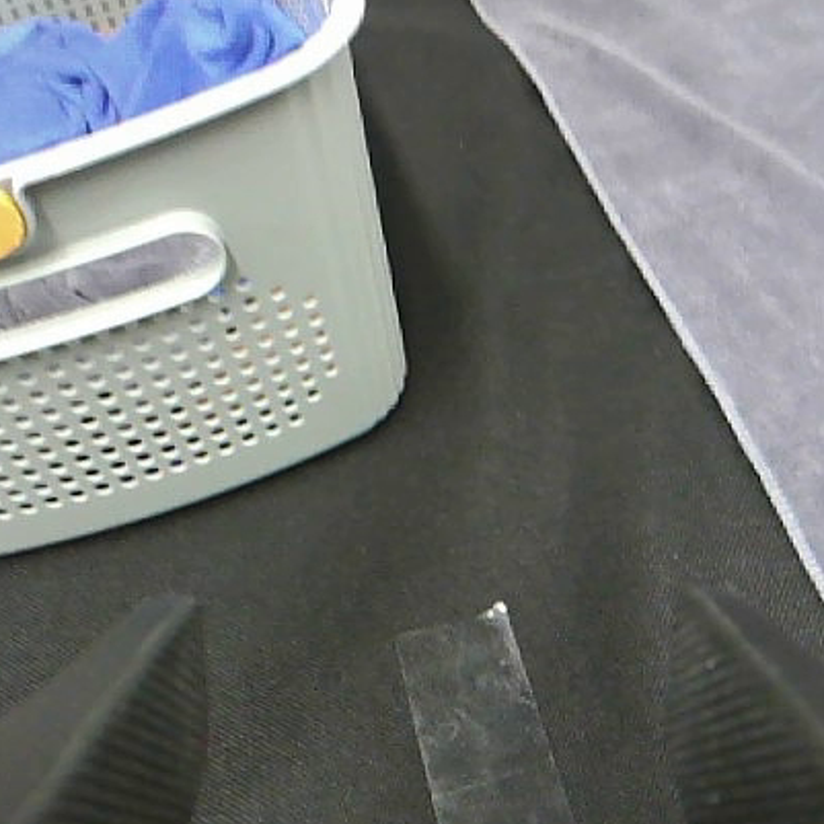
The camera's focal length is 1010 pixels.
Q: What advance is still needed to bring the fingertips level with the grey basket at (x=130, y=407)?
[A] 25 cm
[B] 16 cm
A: [A]
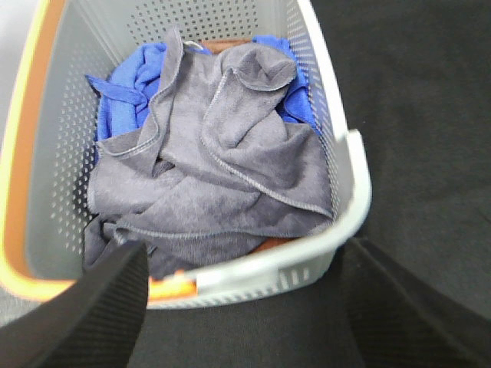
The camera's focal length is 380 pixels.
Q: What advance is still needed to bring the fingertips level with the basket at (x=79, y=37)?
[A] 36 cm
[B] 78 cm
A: [A]
